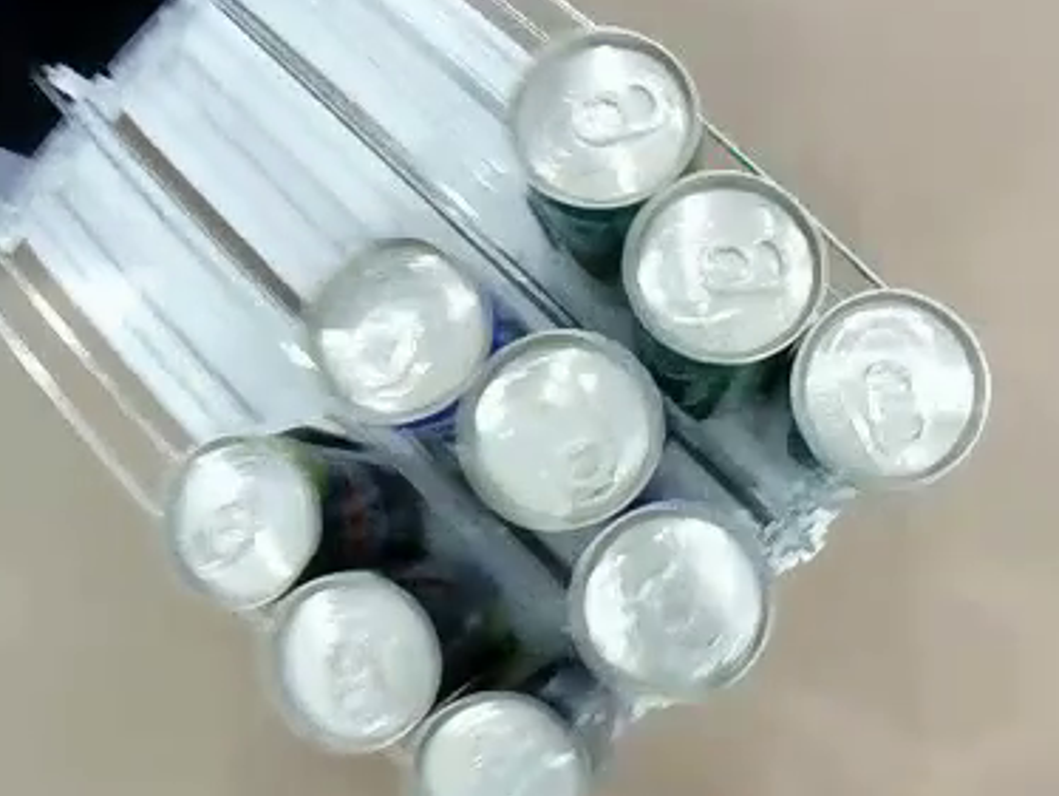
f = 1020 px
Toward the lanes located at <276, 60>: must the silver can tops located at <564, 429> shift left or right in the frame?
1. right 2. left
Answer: 2
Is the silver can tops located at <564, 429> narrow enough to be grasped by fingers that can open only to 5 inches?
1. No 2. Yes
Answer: 2
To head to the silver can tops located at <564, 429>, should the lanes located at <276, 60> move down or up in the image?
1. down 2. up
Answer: 1
